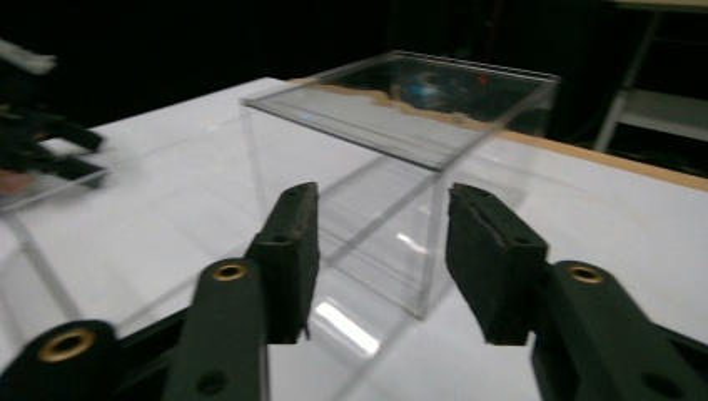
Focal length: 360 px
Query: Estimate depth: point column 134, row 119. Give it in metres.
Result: about 0.532 m
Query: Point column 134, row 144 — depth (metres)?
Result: about 0.461 m
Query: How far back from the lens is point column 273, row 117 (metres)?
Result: about 0.246 m
